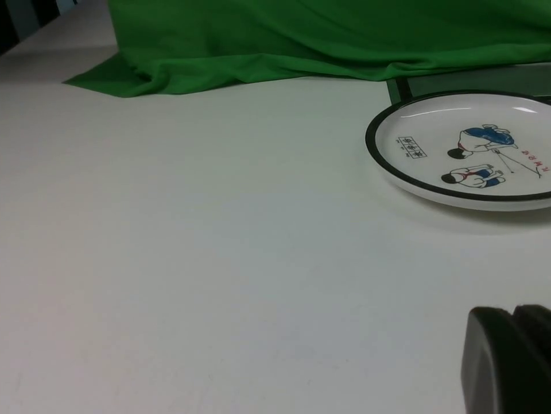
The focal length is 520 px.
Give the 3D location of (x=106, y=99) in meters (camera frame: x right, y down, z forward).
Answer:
(-0.193, -0.123, 0.610)

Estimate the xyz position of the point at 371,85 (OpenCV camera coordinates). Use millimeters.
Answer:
(107, -135, 575)

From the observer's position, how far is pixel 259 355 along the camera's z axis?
0.285m

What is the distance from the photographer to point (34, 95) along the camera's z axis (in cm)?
63.6

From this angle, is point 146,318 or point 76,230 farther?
point 76,230

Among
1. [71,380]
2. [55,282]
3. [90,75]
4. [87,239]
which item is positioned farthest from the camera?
[90,75]

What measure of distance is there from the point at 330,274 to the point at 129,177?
0.216m

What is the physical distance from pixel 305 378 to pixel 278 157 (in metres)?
0.236

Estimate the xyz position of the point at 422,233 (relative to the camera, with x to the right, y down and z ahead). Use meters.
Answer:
(0.102, 0.019, 0.355)

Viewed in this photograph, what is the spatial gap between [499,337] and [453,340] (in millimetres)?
195

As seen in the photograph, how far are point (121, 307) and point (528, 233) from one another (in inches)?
10.66

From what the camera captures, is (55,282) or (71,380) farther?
(55,282)

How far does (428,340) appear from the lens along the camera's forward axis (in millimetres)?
280

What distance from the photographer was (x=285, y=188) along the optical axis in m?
0.420

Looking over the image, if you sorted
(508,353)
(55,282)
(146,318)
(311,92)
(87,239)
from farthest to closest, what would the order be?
(311,92) → (87,239) → (55,282) → (146,318) → (508,353)

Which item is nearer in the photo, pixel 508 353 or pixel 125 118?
pixel 508 353

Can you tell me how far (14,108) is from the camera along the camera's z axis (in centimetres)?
60.8

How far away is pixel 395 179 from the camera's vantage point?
37.6 centimetres

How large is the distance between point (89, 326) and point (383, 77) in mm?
413

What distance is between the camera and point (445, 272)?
322 millimetres

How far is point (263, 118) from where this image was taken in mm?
533

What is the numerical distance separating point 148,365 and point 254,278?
0.084 m

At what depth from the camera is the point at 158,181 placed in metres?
0.447
